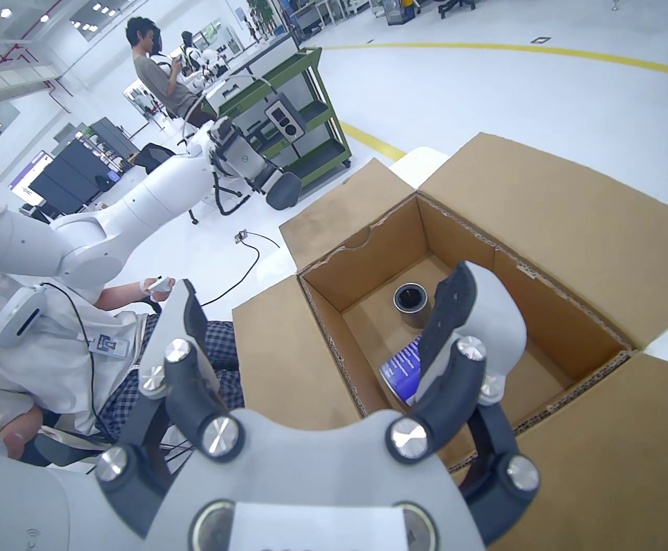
depth to the cylinder at (412, 301) (inches)	15.8
the surface at (318, 423) range from camera (inches)	10.3
dist the surface at (540, 254) to the surface at (163, 206) (inches)	21.3
camera distance the surface at (236, 291) minus the surface at (392, 351) (inches)	46.1
distance camera to the surface at (472, 298) (inches)	3.3
the surface at (163, 206) depth (from camera) (inches)	16.6
